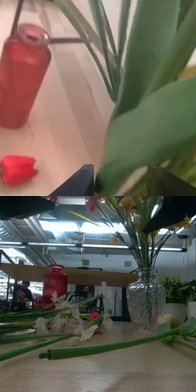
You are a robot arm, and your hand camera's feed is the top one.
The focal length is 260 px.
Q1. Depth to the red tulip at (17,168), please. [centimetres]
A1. The red tulip at (17,168) has a depth from the camera of 28.4 cm.

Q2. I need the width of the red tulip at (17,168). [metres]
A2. Width-wise, the red tulip at (17,168) comes in at 0.037 m.

